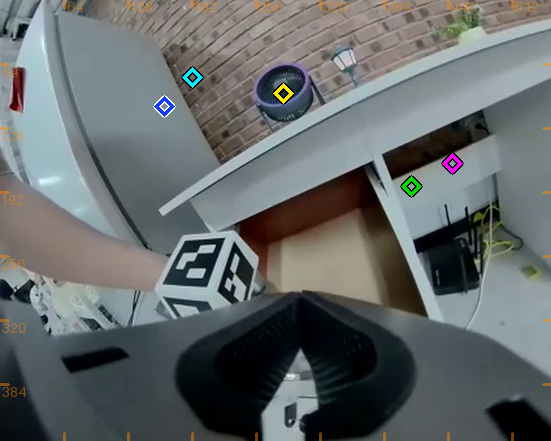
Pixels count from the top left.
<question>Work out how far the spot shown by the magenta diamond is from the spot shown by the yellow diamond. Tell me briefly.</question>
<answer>64.5 centimetres or so.</answer>
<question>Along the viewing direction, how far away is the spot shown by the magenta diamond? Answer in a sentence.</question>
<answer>The camera is 52.4 centimetres from the spot shown by the magenta diamond.</answer>
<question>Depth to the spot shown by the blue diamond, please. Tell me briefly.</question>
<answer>Around 61.6 centimetres.</answer>
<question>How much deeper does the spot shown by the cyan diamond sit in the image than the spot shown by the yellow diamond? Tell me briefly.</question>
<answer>30.3 centimetres more distance.</answer>
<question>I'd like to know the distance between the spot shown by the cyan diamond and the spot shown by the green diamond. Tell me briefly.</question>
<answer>Somewhere around 104.8 centimetres.</answer>
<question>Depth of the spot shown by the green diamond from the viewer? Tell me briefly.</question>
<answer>Estimated at 62.7 centimetres.</answer>
